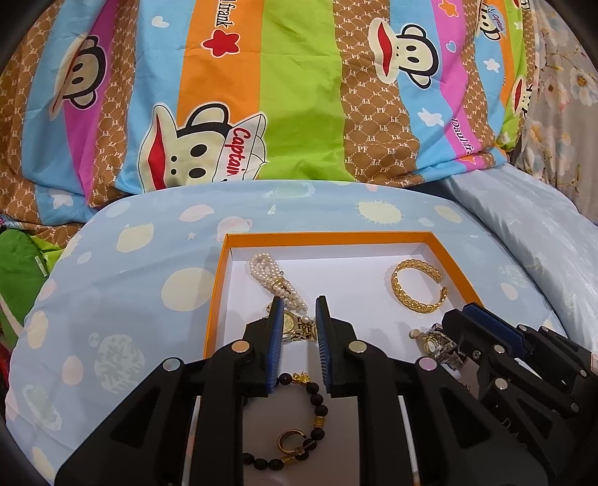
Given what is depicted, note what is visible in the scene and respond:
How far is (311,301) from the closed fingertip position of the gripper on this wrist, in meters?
0.048

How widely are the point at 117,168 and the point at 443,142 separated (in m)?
0.628

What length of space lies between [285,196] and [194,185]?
138mm

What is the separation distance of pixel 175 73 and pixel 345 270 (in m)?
0.375

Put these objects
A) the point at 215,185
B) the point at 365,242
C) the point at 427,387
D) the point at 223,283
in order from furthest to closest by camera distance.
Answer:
the point at 215,185
the point at 365,242
the point at 223,283
the point at 427,387

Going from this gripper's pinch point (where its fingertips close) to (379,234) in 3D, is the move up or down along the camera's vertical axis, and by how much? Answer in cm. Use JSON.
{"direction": "up", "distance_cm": 4.3}

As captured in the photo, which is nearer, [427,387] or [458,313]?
[427,387]

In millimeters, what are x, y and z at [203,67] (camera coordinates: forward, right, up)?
(264, -152, 281)

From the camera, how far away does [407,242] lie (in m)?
0.212

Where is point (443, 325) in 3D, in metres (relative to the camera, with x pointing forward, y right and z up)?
(0.119, 0.092, -0.053)

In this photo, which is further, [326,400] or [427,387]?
[326,400]

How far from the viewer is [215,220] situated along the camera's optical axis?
246 mm

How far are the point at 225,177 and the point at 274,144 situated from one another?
0.305 feet

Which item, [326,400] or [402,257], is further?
[402,257]

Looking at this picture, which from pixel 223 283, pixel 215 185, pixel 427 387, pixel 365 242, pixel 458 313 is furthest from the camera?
pixel 215 185

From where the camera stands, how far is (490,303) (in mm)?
174

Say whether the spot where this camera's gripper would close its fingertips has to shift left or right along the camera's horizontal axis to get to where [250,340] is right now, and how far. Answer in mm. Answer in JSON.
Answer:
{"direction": "left", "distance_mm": 19}

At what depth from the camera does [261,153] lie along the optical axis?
1.124 ft

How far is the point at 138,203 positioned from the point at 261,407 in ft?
1.004

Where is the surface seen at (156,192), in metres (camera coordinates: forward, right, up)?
(0.294, -0.215, 0.076)

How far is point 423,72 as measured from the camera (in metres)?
0.354

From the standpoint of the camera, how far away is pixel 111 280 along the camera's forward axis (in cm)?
16.6

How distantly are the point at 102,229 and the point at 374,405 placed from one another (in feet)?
1.123

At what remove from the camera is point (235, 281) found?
0.184m

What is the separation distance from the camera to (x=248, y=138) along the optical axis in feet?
1.072

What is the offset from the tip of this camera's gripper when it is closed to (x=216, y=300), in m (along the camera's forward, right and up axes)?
(0.012, -0.054, -0.003)

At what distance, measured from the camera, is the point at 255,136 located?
329 millimetres
